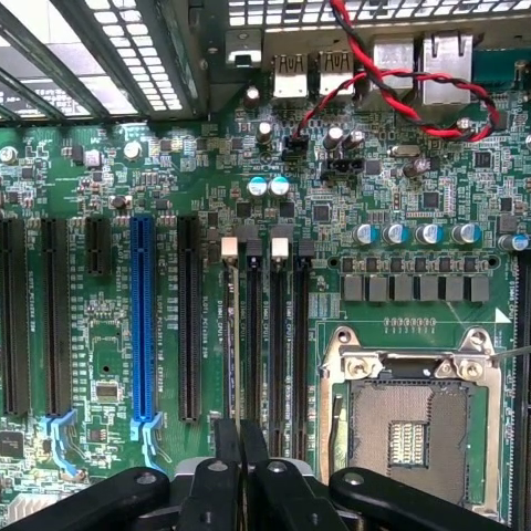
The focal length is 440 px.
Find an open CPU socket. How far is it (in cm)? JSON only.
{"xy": [416, 426], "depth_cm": 18.7}
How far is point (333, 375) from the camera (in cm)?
19.0
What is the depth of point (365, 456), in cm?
19.0
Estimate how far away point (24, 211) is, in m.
0.200
